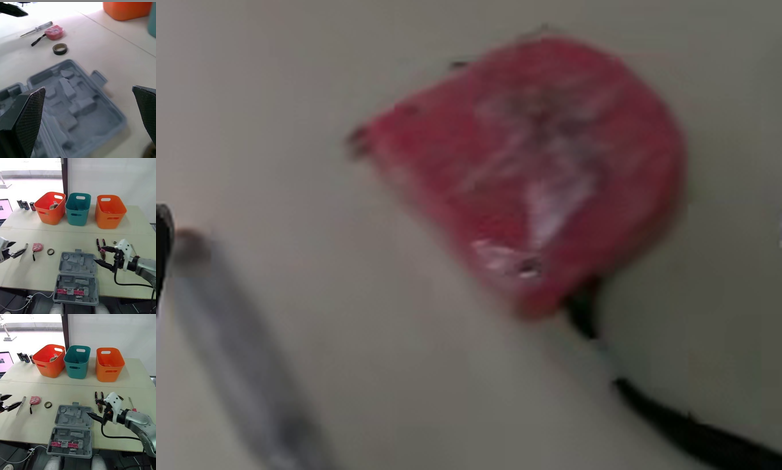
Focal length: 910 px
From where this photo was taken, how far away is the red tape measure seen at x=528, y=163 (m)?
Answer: 0.190
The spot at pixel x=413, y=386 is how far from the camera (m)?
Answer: 0.183
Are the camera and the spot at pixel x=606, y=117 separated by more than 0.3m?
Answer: no
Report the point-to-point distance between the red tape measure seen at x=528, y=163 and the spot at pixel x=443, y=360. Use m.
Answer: 0.044
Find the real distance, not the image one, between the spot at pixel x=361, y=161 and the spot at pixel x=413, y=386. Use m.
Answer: 0.056
